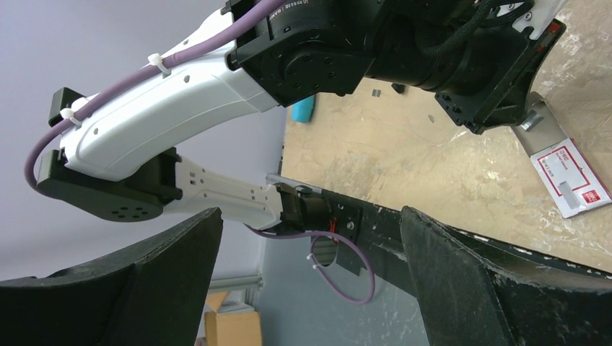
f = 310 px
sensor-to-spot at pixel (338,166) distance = 614 millimetres
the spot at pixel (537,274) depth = 70 millimetres
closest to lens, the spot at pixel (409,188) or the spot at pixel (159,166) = The spot at pixel (159,166)
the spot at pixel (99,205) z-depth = 297 millimetres
